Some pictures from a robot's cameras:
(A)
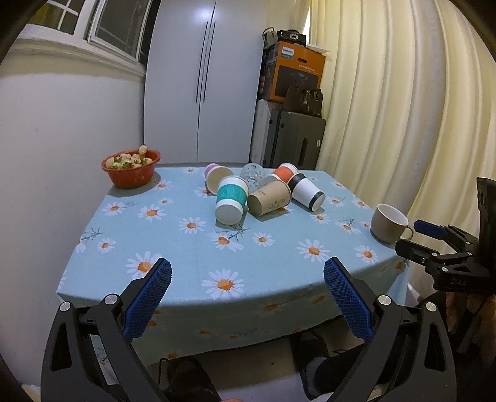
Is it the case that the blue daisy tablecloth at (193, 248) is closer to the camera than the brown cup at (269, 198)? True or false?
true
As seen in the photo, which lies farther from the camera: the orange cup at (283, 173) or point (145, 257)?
the orange cup at (283, 173)
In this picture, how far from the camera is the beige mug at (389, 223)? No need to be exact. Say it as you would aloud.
three hundred sixty-one millimetres
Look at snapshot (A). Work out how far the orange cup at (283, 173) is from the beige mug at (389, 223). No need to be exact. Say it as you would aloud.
three hundred seventeen millimetres
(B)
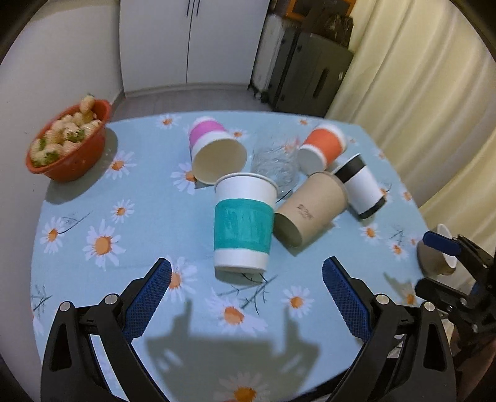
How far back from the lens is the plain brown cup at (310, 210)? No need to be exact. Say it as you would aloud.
two hundred seven millimetres
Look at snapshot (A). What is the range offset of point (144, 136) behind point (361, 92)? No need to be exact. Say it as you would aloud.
five hundred thirty-one millimetres
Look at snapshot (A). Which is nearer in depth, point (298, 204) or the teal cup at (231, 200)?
the teal cup at (231, 200)
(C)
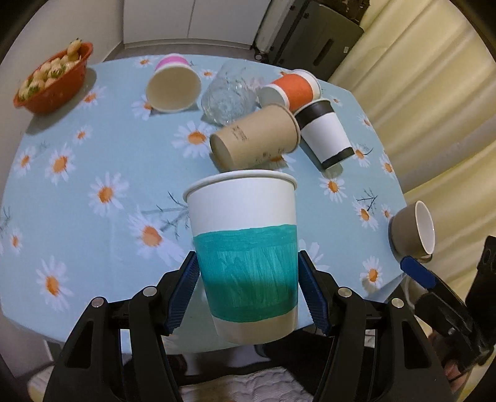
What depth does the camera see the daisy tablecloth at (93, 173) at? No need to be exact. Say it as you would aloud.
one hundred seventy-four millimetres
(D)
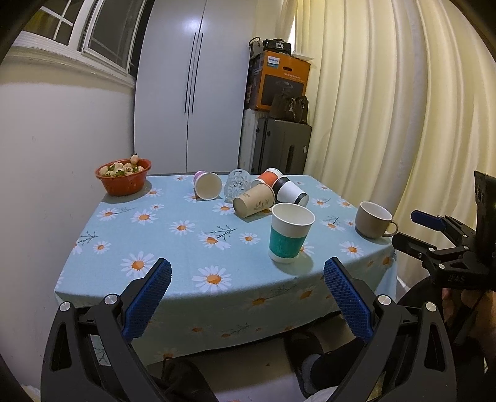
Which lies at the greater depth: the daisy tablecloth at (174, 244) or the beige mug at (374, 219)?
the beige mug
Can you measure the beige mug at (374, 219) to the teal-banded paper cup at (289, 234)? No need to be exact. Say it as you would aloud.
two hundred sixty-two millimetres
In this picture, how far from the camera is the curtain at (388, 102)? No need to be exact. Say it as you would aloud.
seven hundred thirty-six millimetres
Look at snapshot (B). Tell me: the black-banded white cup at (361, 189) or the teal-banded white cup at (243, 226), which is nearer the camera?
the teal-banded white cup
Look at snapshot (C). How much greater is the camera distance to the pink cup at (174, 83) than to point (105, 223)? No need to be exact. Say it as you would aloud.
thirty-three millimetres
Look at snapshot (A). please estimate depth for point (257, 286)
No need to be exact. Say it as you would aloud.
two hundred seventy millimetres
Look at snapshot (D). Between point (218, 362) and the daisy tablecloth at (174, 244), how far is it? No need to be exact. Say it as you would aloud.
four hundred forty-one millimetres
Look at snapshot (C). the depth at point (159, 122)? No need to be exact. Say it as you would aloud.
two hundred twenty-four millimetres
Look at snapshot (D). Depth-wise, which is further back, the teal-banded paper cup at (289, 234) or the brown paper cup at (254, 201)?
the brown paper cup
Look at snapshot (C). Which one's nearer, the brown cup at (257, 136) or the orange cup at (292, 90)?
the brown cup
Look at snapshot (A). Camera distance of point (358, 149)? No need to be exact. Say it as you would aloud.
one thousand eighty-two millimetres
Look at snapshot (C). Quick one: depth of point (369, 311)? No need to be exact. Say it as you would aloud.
sixty-six millimetres
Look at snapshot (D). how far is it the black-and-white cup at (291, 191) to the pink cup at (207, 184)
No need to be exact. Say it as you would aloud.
two hundred twenty-seven millimetres
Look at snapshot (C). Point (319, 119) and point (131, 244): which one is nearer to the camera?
point (131, 244)
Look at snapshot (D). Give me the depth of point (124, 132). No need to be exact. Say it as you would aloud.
one thousand two hundred twenty-seven millimetres
